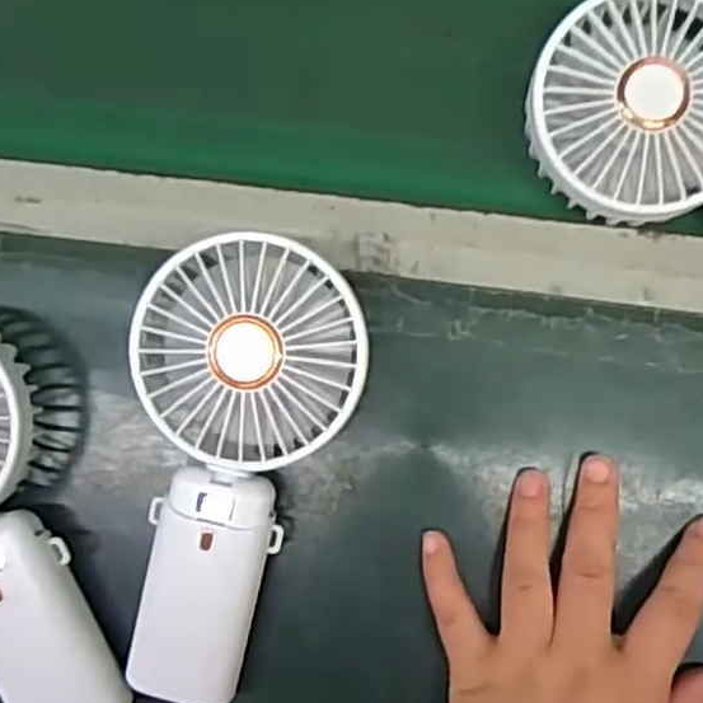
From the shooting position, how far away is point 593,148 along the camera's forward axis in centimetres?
34.2

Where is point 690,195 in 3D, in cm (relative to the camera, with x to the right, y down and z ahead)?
(13.0, -5.9, 33.7)

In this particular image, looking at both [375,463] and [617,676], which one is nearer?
[617,676]

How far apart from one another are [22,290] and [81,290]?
2.4 centimetres

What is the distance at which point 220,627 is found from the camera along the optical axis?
33.2cm

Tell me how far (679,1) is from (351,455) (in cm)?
21.8

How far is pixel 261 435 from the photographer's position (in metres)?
0.321

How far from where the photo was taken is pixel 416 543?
359 mm

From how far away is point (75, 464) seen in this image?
38.3cm

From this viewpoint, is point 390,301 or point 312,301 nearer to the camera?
point 312,301

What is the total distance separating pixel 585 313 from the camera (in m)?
0.361

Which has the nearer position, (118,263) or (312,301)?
(312,301)

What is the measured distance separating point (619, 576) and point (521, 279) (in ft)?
0.432

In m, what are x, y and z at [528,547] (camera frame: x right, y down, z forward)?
(0.071, 0.079, 0.345)

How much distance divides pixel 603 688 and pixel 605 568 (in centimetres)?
4.6

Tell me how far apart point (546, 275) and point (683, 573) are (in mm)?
133

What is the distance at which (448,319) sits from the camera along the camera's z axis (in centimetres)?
36.3

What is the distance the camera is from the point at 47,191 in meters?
0.380

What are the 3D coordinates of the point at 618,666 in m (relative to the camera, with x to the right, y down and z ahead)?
(0.103, 0.121, 0.324)

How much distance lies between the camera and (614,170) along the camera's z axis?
1.115 feet

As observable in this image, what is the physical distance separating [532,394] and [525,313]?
0.111ft
